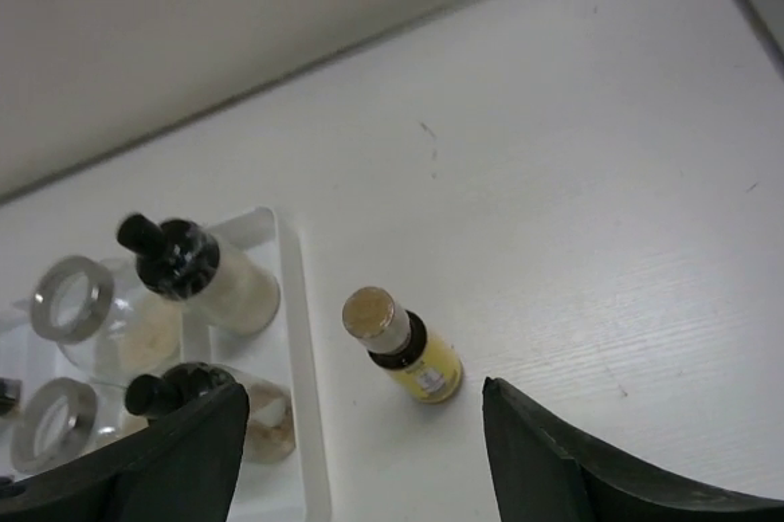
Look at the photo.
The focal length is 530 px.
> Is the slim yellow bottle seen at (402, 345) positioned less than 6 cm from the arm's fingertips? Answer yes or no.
no
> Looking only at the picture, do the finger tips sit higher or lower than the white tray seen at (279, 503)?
higher
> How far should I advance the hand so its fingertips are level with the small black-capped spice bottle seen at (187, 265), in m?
0.184 m
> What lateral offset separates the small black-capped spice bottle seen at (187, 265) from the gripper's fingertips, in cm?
left by 12.8 cm
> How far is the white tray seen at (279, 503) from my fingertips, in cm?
29.4 cm
